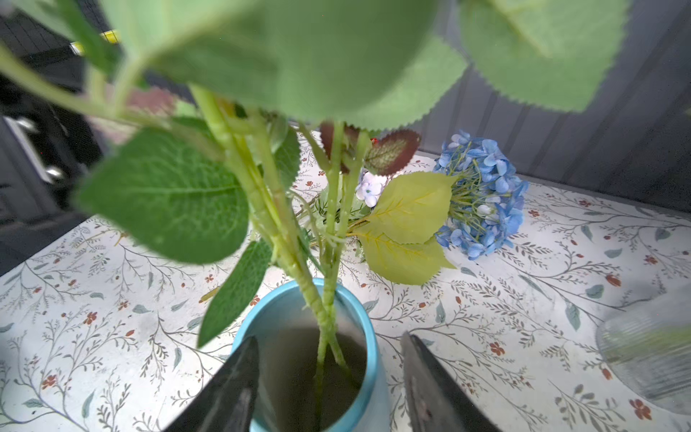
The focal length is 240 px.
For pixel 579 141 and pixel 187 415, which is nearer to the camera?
pixel 187 415

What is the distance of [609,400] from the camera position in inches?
9.94

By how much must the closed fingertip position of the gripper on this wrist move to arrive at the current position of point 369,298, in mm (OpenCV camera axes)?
(53, 69, 256)

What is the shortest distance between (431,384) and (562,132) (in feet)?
1.82

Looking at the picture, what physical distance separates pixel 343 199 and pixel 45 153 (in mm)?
146

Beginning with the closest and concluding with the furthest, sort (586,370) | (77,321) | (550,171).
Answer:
(586,370) → (77,321) → (550,171)

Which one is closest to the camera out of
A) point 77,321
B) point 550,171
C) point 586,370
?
point 586,370

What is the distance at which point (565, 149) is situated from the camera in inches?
17.51

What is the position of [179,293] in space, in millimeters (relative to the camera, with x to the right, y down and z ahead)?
(-243, 124, 385)

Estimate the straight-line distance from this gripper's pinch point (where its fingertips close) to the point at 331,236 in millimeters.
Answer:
42

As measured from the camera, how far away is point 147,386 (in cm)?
30.3

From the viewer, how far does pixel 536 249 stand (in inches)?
14.75

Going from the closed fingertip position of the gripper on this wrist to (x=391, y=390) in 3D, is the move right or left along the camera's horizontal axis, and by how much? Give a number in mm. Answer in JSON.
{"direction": "right", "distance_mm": 68}

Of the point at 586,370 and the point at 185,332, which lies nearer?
the point at 586,370

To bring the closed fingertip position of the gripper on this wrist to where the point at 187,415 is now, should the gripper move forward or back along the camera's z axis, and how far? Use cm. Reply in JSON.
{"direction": "back", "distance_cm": 3.7}

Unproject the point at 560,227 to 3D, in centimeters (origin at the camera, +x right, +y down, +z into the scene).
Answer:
(37.4, 2.6, 39.6)

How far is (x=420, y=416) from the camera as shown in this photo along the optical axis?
0.272ft

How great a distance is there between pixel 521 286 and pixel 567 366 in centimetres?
9.2

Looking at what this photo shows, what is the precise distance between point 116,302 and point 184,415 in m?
0.46

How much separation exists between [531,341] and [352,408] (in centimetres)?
31.3

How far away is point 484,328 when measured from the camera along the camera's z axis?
12.16 inches

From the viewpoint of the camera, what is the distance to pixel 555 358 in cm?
28.1

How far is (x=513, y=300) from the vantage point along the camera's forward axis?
1.075 feet

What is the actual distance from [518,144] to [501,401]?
42.9cm

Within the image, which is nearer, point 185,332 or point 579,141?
point 185,332

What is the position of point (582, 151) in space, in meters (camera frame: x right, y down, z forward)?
(0.449, -0.099, 0.435)

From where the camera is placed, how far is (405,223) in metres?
0.34
